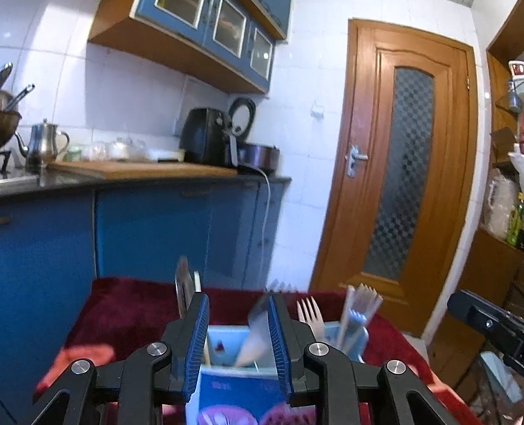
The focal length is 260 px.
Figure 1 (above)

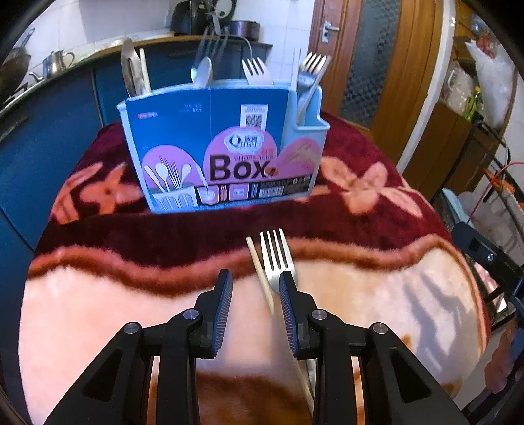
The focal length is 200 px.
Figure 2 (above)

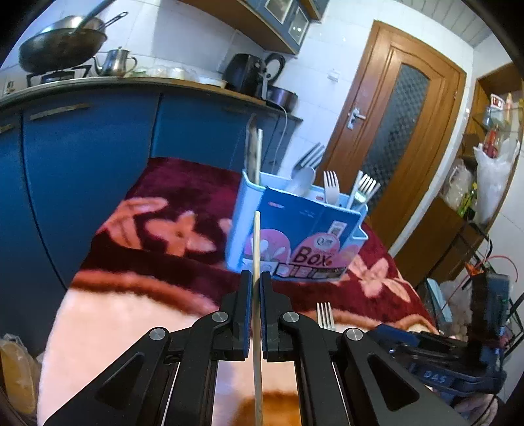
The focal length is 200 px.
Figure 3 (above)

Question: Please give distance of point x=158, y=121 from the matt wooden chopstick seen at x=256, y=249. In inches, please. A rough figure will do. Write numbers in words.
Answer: twenty-one inches

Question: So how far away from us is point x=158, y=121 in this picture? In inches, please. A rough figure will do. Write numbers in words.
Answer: eighteen inches

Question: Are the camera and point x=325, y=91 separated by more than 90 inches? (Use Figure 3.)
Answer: no

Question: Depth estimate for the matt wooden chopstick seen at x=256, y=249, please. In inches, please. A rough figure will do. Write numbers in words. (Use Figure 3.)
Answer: five inches

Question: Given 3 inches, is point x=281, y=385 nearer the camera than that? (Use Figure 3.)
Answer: no

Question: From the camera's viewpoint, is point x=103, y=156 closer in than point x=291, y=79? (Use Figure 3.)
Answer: yes

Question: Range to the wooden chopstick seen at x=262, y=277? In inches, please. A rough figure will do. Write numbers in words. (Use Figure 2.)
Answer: six inches

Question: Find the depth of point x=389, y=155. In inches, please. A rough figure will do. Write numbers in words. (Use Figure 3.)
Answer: forty-seven inches

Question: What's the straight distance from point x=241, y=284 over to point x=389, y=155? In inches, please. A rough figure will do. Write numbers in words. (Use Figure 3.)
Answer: sixty-one inches

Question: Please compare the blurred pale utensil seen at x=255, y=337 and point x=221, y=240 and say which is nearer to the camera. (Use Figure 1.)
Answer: the blurred pale utensil seen at x=255, y=337

